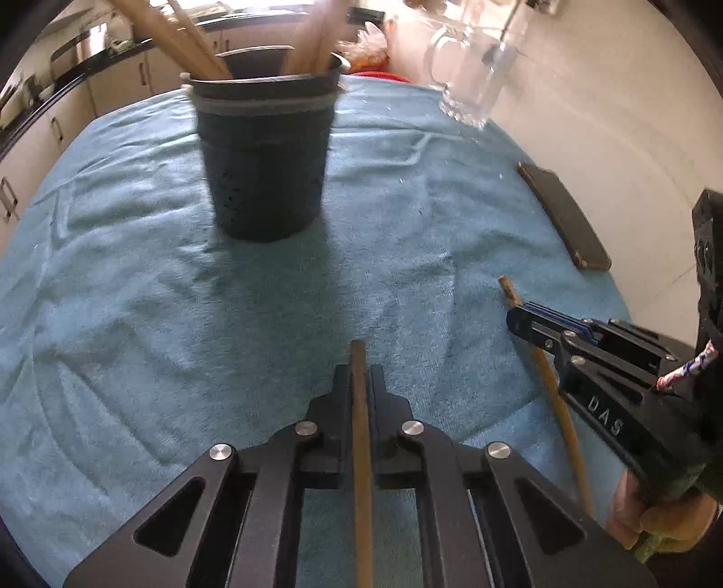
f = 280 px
distance camera the spot at (251,169)
Roughly is fine.
Answer:
~11 cm
How far from the camera would you say the spot at (307,499) is? Roughly is fine.
Answer:
~10 cm
Would the spot at (204,284) be more than 30 cm from the camera in this shot?
Answer:
no
Compute the depth of the spot at (560,142) in camera coordinates. Roughly is fine.
Answer:
~34 cm
In this picture, how far from the camera is the spot at (460,430)? Roughly is fine.
Answer:
~13 cm
Work out how far the spot at (219,403) is from the camera's viewpoint. Roughly is fine.
Answer:
~11 cm
I need the actual distance from the spot at (251,169) to the spot at (307,499), not the on-screen one. Roughly is fine.
Answer:
~15 cm
